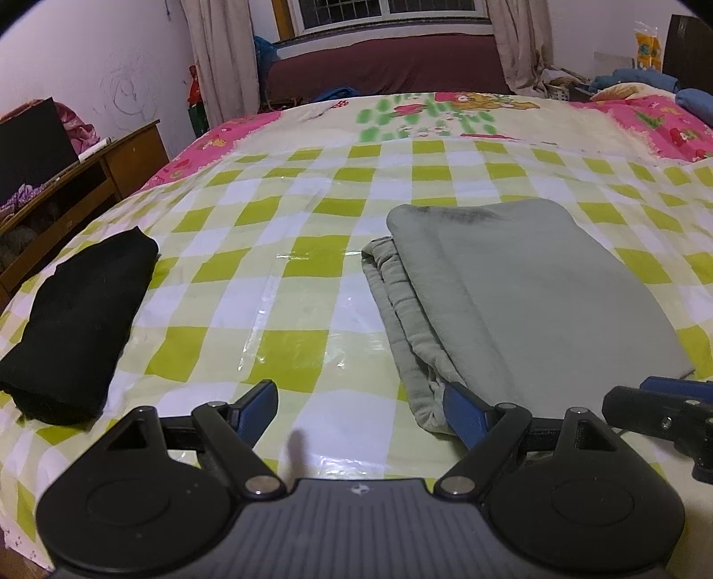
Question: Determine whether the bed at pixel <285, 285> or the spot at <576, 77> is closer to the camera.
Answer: The bed at pixel <285, 285>

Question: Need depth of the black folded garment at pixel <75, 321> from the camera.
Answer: 0.26 m

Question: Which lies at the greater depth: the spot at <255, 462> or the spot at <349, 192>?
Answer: The spot at <349, 192>

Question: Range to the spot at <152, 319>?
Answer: 0.30 m

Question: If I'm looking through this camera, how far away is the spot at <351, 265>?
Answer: 0.29 m

